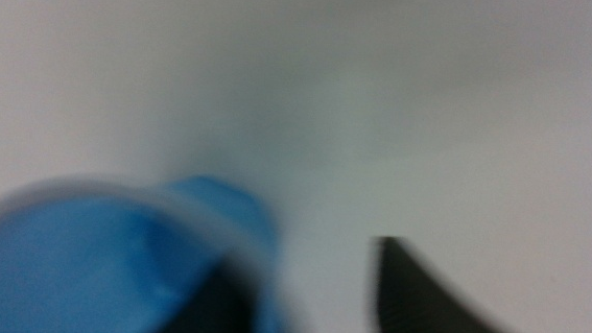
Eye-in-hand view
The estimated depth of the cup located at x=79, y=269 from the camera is 15 cm.
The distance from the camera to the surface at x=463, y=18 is 14 cm.
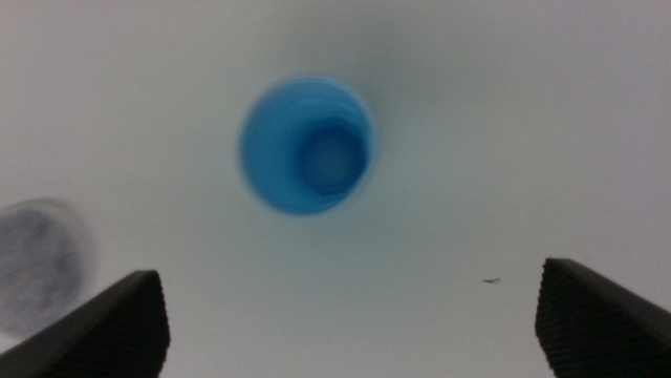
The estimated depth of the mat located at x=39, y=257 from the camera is 32 cm.
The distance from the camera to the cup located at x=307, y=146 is 30 cm.
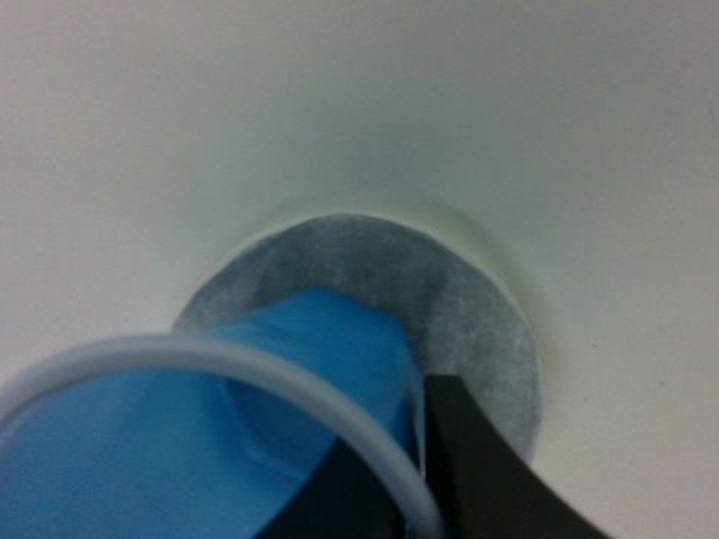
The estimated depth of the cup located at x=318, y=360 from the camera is 14 cm.
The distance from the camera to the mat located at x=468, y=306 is 14 cm.
